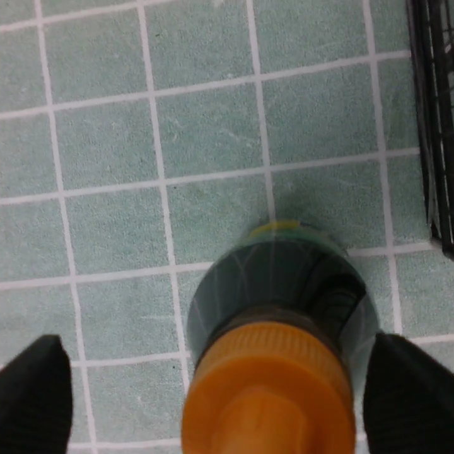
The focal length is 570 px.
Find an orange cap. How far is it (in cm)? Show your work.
Location: (268, 399)
Endpoints: (190, 387), (350, 387)
Size in pixels = 350 − 190 = 160 px
Actual size ≈ 2.8 cm
Depth = focal length × actual size ÷ size in pixels = 570 × 2.8 ÷ 160 = 10.0 cm
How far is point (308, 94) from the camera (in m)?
0.244
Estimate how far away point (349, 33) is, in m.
0.239
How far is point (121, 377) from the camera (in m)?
0.266
